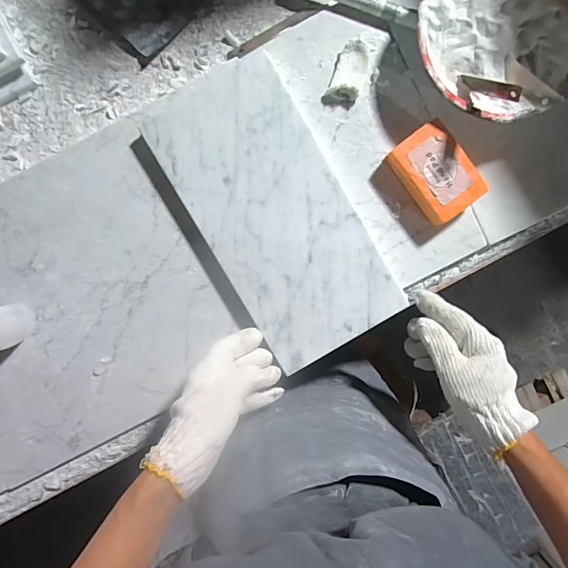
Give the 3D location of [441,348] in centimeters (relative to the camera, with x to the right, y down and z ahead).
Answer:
(15.0, 6.1, 36.2)

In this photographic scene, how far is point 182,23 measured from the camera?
1.354 feet

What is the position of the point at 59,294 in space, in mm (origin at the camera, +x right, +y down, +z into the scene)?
(-249, 11, 421)

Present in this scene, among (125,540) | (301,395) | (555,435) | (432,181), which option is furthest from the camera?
(555,435)

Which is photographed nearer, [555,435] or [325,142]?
[325,142]

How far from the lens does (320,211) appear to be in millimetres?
397

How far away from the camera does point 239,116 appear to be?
1.285ft

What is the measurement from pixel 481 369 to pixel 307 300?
176 millimetres

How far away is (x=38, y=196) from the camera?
0.416 meters

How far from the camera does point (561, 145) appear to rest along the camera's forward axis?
0.421m

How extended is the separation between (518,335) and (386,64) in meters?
1.175

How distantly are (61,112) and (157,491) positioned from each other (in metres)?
0.400

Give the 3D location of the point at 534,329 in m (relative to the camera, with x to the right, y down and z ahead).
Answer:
(0.841, 0.152, 1.275)

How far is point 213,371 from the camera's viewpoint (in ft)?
1.146

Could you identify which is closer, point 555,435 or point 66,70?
point 66,70

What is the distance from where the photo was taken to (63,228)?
1.375ft

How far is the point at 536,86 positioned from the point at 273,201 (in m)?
0.265

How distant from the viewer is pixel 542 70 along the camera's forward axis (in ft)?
1.195

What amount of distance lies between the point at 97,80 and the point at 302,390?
1.392ft

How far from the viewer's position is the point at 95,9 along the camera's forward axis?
0.406m

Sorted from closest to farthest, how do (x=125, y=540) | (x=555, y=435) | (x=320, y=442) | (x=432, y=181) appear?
(x=125, y=540)
(x=320, y=442)
(x=432, y=181)
(x=555, y=435)

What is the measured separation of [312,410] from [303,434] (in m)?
0.045

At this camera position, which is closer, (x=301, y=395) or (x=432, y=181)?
(x=432, y=181)
